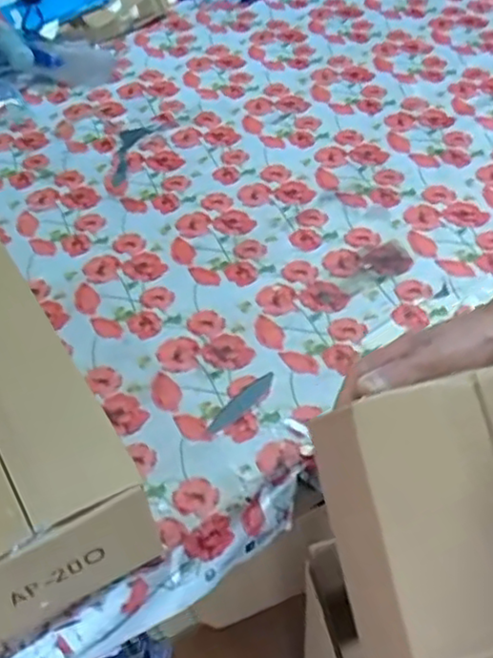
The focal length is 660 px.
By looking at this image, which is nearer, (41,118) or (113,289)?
(113,289)

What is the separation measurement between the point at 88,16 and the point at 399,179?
679 millimetres

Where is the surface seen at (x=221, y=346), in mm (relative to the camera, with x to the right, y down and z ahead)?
(-27, 20, 715)

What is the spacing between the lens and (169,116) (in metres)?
1.075

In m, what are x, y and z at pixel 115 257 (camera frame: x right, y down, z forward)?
(-0.162, -0.087, 0.828)

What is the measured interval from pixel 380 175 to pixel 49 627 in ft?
2.304

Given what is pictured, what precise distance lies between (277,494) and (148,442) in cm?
13.4

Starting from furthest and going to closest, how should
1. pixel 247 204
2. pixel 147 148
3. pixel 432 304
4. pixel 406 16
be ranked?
1. pixel 406 16
2. pixel 147 148
3. pixel 247 204
4. pixel 432 304

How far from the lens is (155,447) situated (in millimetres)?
621

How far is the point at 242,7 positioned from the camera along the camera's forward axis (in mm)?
1375

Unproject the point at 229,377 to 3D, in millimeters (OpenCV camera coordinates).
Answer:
(-18, 51, 684)

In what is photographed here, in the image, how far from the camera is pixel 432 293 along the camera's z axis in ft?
2.493

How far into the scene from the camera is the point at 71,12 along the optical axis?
120.5 cm

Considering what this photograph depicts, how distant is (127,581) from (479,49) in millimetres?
1072

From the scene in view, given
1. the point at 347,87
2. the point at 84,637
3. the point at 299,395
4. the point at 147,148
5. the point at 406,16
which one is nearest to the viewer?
the point at 84,637

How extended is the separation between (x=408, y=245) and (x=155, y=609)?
20.37 inches

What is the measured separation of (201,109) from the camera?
109.2cm

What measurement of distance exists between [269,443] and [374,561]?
15.5cm

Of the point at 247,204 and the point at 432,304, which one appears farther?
the point at 247,204

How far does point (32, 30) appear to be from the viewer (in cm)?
120.7

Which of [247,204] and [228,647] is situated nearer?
[247,204]

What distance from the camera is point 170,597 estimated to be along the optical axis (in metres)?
0.568

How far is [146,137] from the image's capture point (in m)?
1.029
